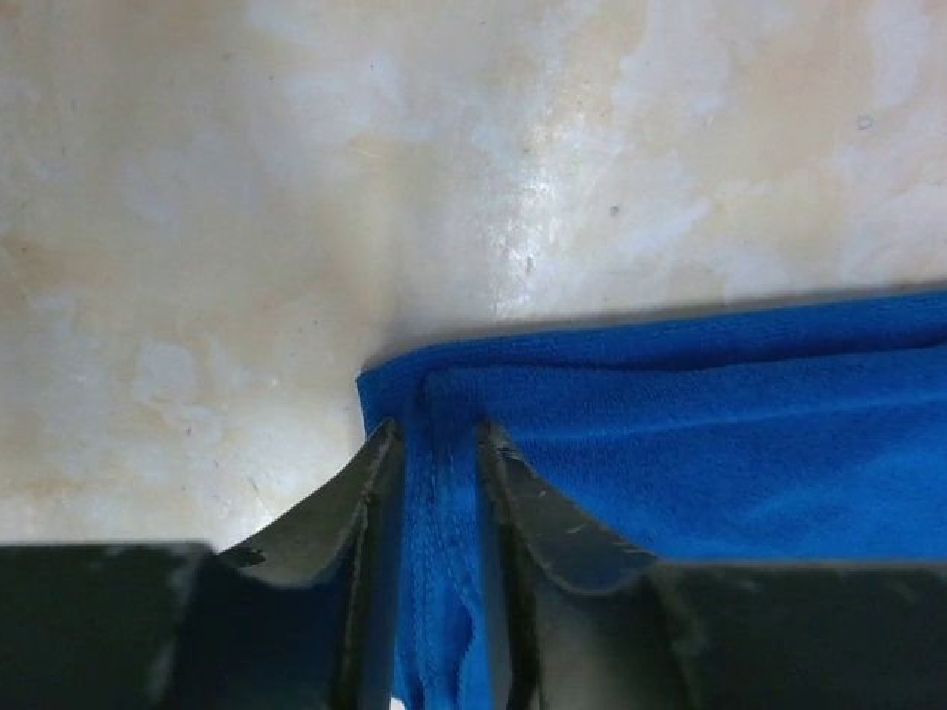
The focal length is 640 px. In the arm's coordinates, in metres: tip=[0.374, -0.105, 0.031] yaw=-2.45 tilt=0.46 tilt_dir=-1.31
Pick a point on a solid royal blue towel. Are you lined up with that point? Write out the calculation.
Solid royal blue towel: pixel (823, 429)
Where the gripper would land: (435, 425)
Offset right in the image ≈ 0.114 m
Offset up in the image ≈ -0.016 m
Image right, in the arm's axes = (cos(yaw), sin(yaw)) = (cos(-2.45), sin(-2.45)) = (-0.770, -0.638)
Image up, in the arm's axes = (-sin(yaw), cos(yaw)) = (0.638, -0.770)
Move = offset right × image right + offset up × image up = 0.114 × (-0.770, -0.638) + (-0.016) × (0.638, -0.770) = (-0.098, -0.060) m
Goal = tip + move = (0.374, -0.105) + (-0.098, -0.060) = (0.276, -0.165) m
Length of the move = √((-0.098)² + (-0.060)²) = 0.115 m
Lined up (within 0.02 m)? 0.115 ≥ 0.02, so no
